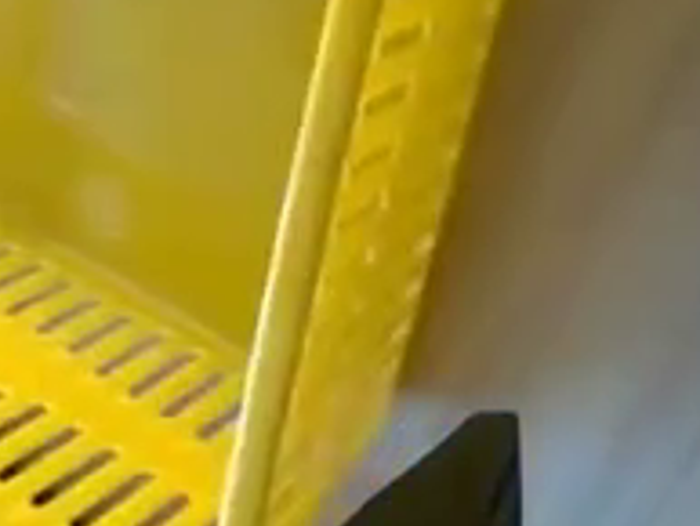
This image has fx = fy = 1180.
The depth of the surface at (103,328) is 20.6 centimeters.
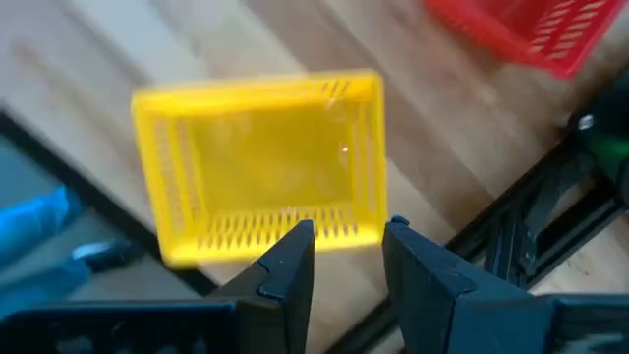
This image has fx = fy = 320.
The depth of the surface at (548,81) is 26.1 centimeters.
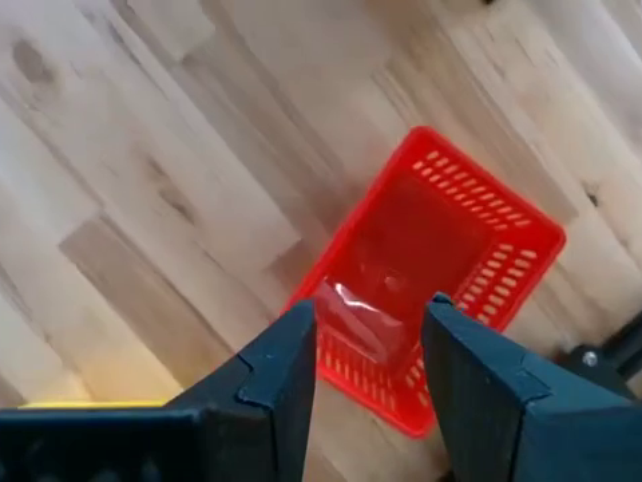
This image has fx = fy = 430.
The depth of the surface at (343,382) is 25.6 centimeters.
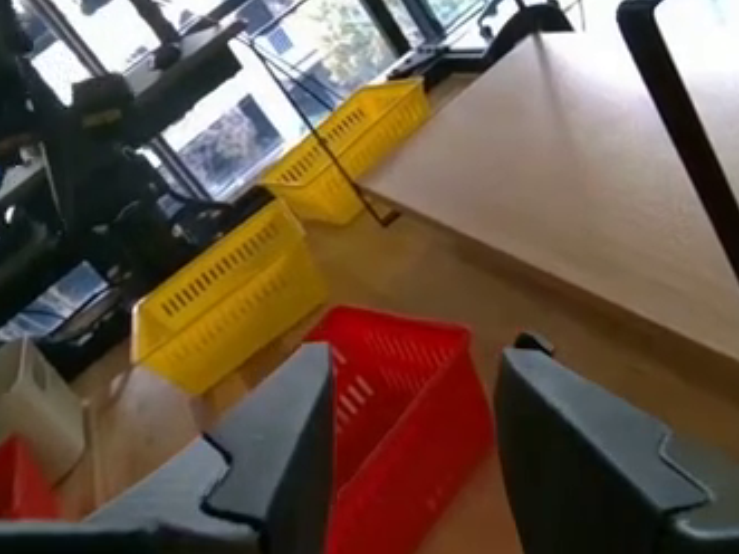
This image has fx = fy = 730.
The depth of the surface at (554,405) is 8.3 centimeters.
